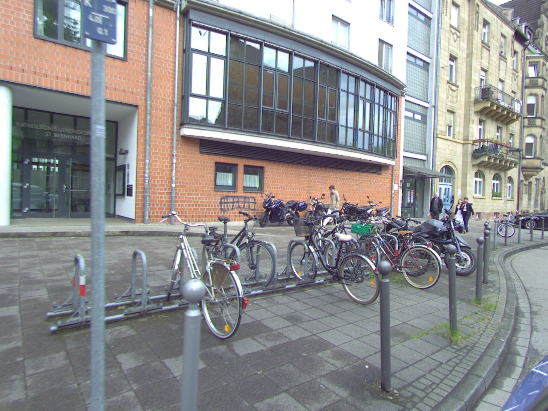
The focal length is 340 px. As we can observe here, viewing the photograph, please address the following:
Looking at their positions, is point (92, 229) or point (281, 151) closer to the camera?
point (92, 229)

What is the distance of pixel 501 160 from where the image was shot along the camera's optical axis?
84.0 feet

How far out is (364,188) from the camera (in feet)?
58.0

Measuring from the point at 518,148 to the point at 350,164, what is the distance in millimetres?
18993

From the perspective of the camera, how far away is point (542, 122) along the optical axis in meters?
31.2

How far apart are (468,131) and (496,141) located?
2126 mm

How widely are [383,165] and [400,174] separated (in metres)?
1.72

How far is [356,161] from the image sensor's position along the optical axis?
17.3m

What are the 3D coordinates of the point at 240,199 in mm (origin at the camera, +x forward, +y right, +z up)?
(13121, -1297, 243)

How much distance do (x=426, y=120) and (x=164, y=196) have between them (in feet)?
57.9

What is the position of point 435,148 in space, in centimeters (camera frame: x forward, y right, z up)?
(2167, 1026, 351)

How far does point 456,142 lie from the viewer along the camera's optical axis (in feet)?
76.9

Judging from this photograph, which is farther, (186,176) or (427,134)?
(427,134)

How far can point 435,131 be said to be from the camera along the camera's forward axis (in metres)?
21.6

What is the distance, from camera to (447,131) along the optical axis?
76.0 feet

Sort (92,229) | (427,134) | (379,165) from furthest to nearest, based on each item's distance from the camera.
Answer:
1. (427,134)
2. (379,165)
3. (92,229)

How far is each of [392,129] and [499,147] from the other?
37.8 feet

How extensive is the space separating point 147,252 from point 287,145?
7671mm

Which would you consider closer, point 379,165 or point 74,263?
point 74,263

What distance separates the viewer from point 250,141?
40.8 feet

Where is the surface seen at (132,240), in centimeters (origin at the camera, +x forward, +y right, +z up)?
(834, -350, -84)

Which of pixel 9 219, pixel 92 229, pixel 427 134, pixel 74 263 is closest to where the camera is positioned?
pixel 74 263

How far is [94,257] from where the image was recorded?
256 inches
